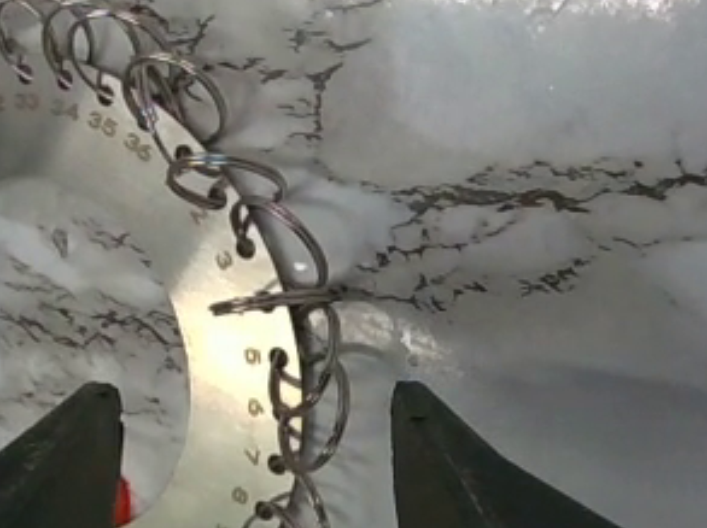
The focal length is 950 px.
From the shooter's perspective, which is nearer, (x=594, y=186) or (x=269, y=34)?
(x=594, y=186)

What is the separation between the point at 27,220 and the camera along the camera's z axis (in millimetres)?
220

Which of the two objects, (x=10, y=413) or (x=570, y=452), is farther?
(x=10, y=413)

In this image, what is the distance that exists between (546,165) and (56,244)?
0.117 metres

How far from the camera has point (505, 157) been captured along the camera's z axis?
0.533ft

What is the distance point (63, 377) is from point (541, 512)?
0.159 m

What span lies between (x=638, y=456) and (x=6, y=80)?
0.152 m

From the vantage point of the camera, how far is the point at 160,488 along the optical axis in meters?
0.216

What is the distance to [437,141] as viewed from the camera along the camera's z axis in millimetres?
167

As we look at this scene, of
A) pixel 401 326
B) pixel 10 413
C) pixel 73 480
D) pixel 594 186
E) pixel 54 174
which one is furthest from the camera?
pixel 10 413

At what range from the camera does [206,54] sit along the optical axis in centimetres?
18.8

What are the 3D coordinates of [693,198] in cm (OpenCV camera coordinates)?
(5.2, -1.0, 14.9)

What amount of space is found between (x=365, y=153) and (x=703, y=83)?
0.058 m

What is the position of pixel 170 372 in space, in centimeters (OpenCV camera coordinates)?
(-4.1, 2.4, 20.8)

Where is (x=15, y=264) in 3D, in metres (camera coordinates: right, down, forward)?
(-0.082, 0.000, 0.225)

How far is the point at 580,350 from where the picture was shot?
6.40 inches

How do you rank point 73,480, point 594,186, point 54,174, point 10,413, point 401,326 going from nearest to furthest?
1. point 73,480
2. point 594,186
3. point 401,326
4. point 54,174
5. point 10,413

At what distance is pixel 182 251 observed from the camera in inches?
7.70

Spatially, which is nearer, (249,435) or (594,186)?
(594,186)

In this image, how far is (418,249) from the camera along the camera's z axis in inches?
6.82

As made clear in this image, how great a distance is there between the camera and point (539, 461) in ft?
0.556

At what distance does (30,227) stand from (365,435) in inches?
3.78

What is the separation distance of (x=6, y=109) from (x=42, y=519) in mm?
136
